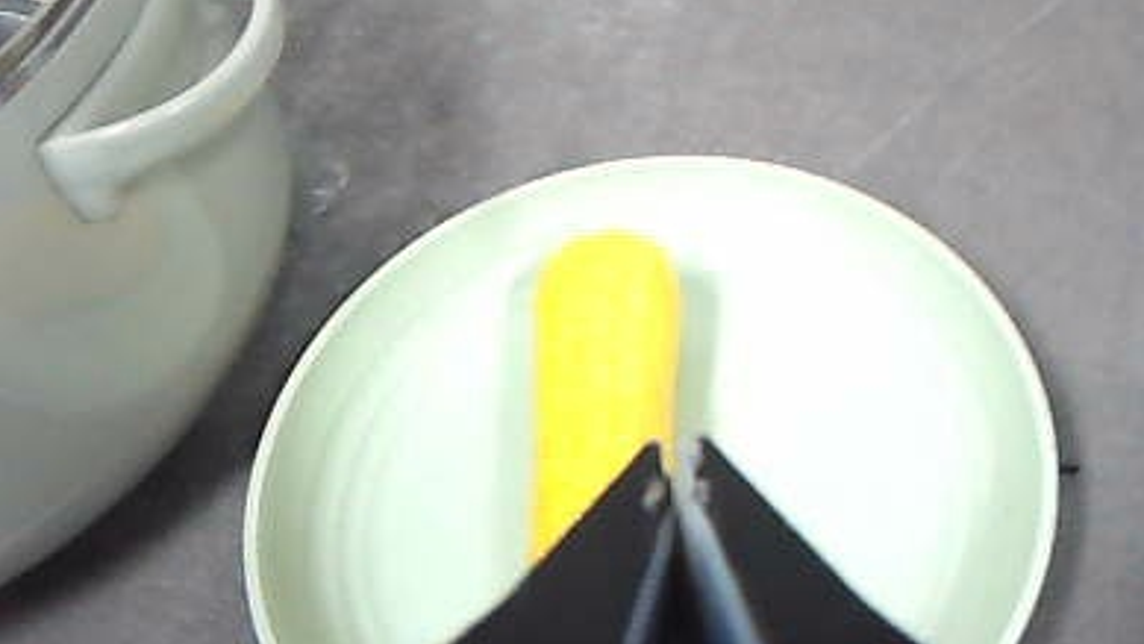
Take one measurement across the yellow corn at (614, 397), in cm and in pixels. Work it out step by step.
Real size ≈ 3.4 cm
Edges: (537, 395), (672, 399)
Apparent size = √((672 - 537)² + (399 - 395)²) = 135 px
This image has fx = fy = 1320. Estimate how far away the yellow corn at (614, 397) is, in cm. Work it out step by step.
Depth = focal length · real size / apparent size = 1320 · 3.4 / 135 = 33.2 cm
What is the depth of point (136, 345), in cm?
32.3
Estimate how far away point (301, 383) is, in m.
0.354
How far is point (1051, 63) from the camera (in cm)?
44.6
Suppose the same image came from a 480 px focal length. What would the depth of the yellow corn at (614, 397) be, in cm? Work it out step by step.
Depth = focal length · real size / apparent size = 480 · 3.4 / 135 = 12.1 cm
